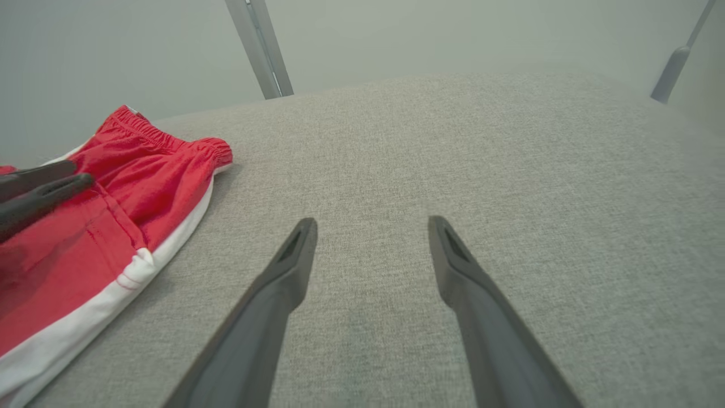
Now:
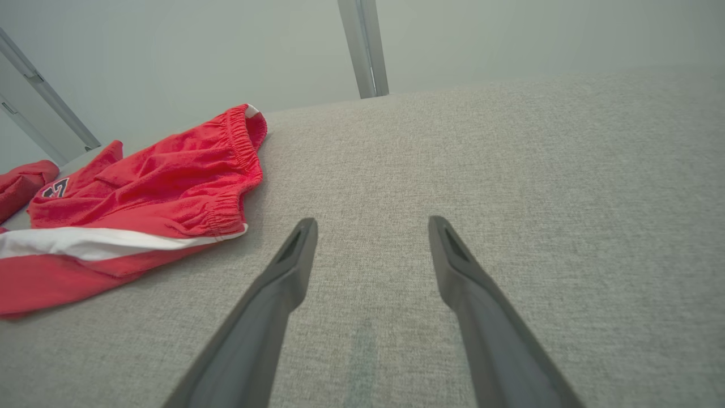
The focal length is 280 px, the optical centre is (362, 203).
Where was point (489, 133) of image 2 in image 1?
[346, 128]
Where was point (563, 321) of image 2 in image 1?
[367, 273]
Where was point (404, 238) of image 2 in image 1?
[254, 225]
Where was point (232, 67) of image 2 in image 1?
[122, 75]
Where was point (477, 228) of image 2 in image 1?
[317, 209]
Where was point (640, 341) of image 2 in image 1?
[420, 279]
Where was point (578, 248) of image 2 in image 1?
[390, 214]
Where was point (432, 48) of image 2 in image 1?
[329, 52]
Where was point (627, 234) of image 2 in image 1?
[428, 199]
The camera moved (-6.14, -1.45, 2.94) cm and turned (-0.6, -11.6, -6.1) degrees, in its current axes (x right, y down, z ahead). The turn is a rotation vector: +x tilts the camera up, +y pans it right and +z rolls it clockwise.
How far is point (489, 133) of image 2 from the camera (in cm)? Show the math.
Match in image 1: (346, 128)
Lens distortion: small
Corrected for the turn = (346, 128) rotated by (0.6, 11.6, 6.1) degrees = (411, 126)
Disparity in x = 411 − 489 = -78 px
Pixels from centre = 411 − 362 = 49 px
Depth = (focal length × move right − pixels from centre × move ahead) / disparity = (280 × (-6.14) − 49 × 2.94) / (-78) = (-1719.2 − 144.06) / (-78) = -1863.26 / (-78) = 23.9 cm
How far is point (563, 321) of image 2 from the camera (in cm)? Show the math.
Match in image 1: (367, 273)
Lens distortion: small
Corrected for the turn = (367, 273) rotated by (0.6, 11.6, 6.1) degrees = (417, 275)
Disparity in x = 417 − 563 = -146 px
Pixels from centre = 417 − 362 = 55 px
Depth = (focal length × move right − pixels from centre × move ahead) / disparity = (280 × (-6.14) − 55 × 2.94) / (-146) = (-1719.2 − 161.7) / (-146) = -1880.9 / (-146) = 12.9 cm
